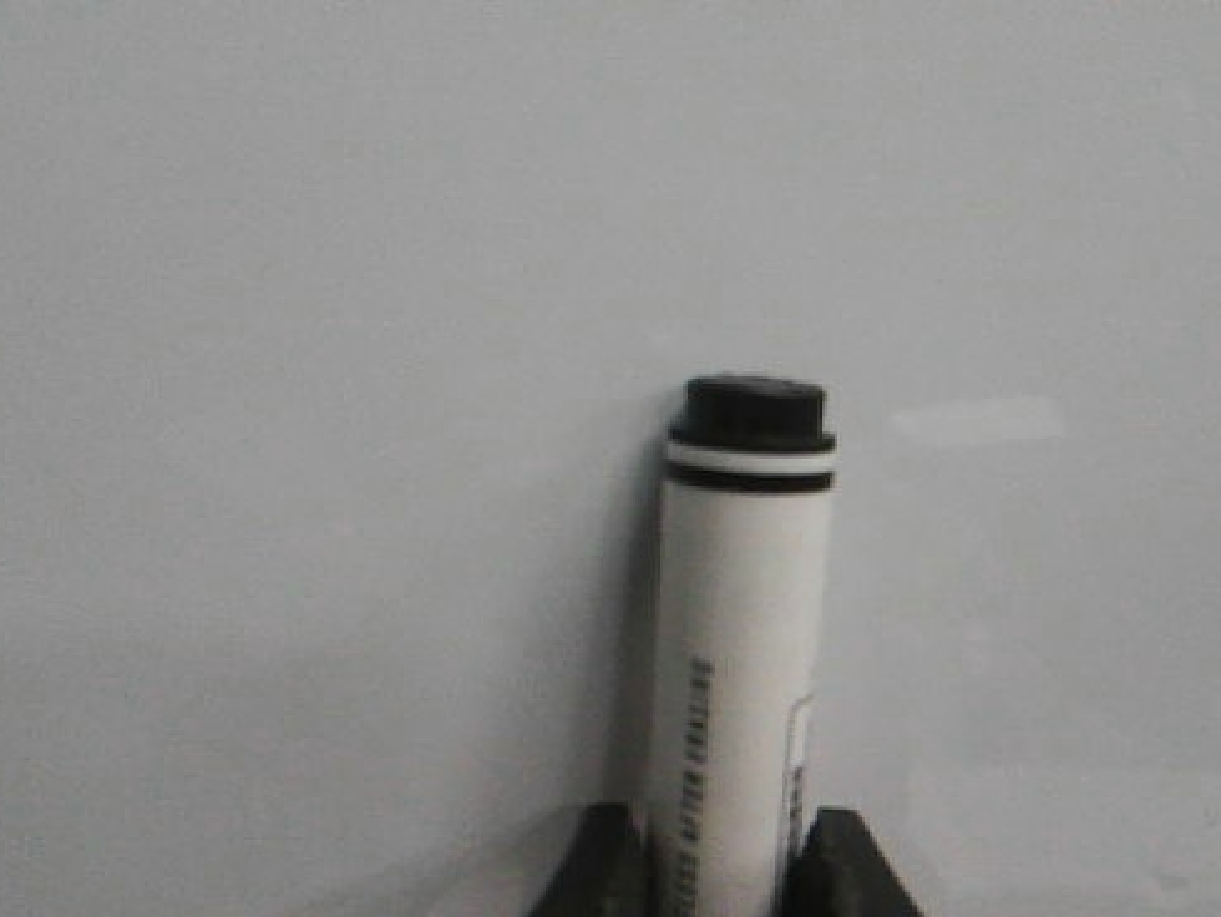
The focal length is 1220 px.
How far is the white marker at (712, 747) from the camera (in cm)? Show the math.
Real span ~ 1.2 cm
Edge pixels: (651, 743), (803, 754)
Span in the image = sqrt((803 - 651)**2 + (754 - 743)**2) = 152 px
Distance = focal length * real span / span in the image = 1220 * 1.2 / 152 = 9.6 cm
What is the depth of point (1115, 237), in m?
0.120
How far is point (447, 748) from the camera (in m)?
0.112
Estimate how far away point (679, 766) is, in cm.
9.8
